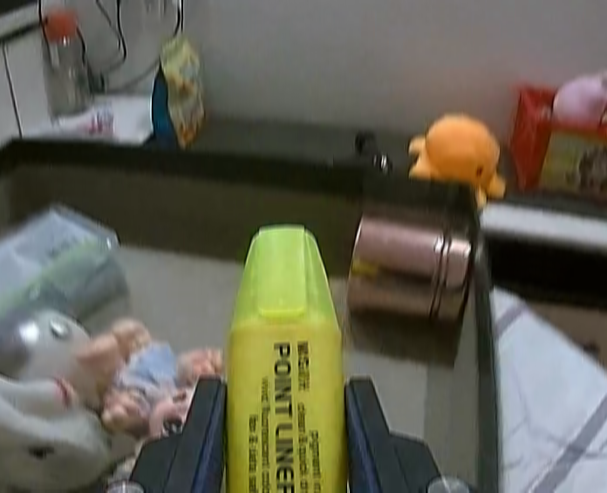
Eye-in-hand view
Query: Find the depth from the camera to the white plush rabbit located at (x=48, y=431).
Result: About 0.148 metres.
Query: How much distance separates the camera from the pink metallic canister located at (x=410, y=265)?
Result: About 0.232 metres from the camera.
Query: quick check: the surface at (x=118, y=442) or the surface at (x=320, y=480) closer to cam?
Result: The surface at (x=320, y=480) is in front.
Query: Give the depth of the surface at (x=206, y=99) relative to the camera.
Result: The depth is 1.268 metres.
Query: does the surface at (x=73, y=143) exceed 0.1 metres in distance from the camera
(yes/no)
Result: yes
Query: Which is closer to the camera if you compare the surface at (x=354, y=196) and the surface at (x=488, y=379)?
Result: Closer: the surface at (x=488, y=379)
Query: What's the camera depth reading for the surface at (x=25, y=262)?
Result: Maybe 0.229 metres.
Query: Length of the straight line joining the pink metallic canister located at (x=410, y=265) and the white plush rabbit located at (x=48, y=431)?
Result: My estimate is 0.159 metres.
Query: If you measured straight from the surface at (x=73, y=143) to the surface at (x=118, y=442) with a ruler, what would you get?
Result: ~0.199 metres
